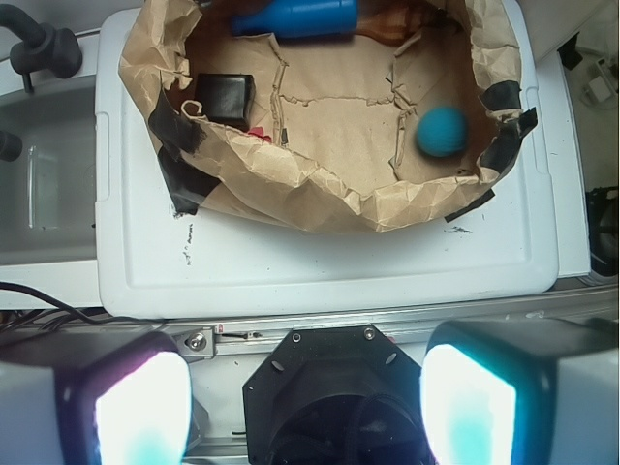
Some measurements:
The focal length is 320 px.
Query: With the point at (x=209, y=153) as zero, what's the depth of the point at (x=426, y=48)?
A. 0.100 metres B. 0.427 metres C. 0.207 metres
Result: A
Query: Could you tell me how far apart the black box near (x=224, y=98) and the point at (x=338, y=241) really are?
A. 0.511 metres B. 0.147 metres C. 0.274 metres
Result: B
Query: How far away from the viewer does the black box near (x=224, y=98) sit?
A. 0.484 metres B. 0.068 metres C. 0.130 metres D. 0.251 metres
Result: D
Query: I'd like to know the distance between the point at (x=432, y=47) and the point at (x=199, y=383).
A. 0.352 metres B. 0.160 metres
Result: A
